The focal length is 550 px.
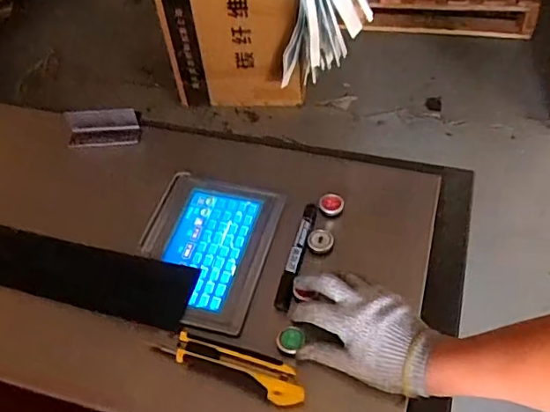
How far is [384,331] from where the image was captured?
496 millimetres

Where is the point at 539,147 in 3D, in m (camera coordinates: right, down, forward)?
(0.779, -0.172, 1.615)

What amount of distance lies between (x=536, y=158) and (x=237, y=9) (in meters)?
0.95

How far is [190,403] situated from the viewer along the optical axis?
0.52m

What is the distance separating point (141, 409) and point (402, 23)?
69.12 inches

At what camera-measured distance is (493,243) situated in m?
1.42

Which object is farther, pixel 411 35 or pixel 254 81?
pixel 411 35

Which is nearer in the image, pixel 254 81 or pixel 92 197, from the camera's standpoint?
pixel 92 197

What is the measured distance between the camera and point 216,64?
1636 mm

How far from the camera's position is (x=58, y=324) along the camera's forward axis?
0.57m

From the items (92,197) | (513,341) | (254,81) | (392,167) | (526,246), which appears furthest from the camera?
(254,81)

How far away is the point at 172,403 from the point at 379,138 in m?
1.33

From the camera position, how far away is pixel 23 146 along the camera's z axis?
2.700 feet

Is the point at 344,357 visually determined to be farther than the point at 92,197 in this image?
No

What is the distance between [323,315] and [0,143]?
0.59 metres

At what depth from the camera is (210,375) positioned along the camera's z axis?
0.54 meters

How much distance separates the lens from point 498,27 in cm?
195.3

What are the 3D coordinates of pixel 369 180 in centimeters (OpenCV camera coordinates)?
(12.0, -3.2, 69.2)

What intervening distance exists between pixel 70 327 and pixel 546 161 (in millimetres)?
1442

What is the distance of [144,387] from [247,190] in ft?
0.85

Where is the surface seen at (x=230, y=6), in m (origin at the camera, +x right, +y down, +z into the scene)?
(-0.122, -0.546, 1.503)

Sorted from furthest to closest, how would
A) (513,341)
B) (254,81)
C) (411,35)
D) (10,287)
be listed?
1. (411,35)
2. (254,81)
3. (10,287)
4. (513,341)

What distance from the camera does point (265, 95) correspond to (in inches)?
67.19
